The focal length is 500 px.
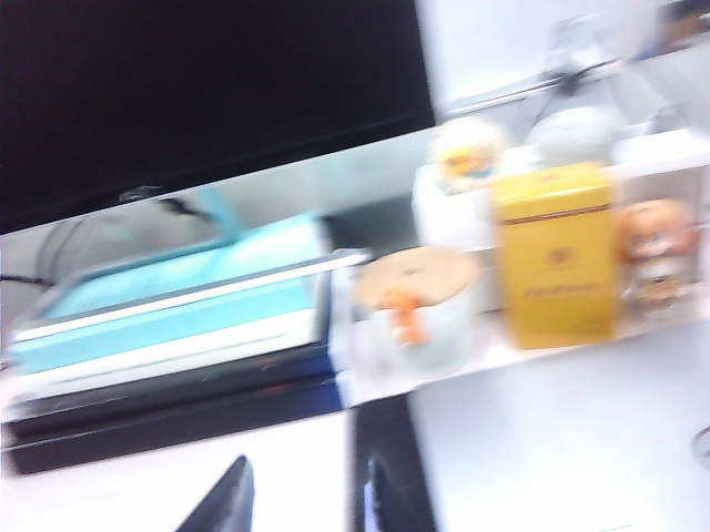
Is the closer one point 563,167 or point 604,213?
point 604,213

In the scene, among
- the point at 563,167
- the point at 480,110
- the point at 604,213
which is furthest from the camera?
the point at 480,110

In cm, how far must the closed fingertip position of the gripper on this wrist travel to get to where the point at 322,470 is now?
27.5

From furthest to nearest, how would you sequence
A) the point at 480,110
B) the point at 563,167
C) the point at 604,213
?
1. the point at 480,110
2. the point at 563,167
3. the point at 604,213

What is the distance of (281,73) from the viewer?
1.303ft

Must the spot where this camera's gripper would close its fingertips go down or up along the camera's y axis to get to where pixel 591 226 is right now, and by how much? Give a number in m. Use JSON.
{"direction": "up", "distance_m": 0.065}

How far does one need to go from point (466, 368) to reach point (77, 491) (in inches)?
12.48

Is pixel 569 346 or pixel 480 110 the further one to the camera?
pixel 480 110

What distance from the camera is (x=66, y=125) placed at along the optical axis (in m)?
0.407

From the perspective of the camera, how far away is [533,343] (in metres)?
0.417

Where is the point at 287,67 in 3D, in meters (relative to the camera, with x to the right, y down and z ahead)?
(-0.057, -0.154, 0.395)

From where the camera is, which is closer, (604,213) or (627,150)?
(604,213)

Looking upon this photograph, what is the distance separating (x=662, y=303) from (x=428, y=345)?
189 millimetres

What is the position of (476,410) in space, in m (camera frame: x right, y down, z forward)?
(0.077, 0.098, 0.337)

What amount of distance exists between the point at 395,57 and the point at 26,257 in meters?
0.529

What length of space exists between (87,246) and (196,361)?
0.274 m

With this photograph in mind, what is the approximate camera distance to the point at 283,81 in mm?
400

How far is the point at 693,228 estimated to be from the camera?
1.394 ft

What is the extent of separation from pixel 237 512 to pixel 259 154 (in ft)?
1.219

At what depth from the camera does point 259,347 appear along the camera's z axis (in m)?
0.416

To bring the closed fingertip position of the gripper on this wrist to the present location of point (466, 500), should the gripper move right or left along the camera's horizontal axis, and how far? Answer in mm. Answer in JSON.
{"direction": "right", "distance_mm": 66}

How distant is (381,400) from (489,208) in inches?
7.22

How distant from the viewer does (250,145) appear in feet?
1.379

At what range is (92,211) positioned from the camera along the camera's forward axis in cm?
43.9

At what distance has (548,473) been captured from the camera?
0.280m

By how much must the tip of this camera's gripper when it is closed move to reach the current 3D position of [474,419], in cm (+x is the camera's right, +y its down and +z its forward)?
(8.3, 6.4, 23.5)

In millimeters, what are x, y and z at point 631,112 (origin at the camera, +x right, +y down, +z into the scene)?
(282, -158, 528)
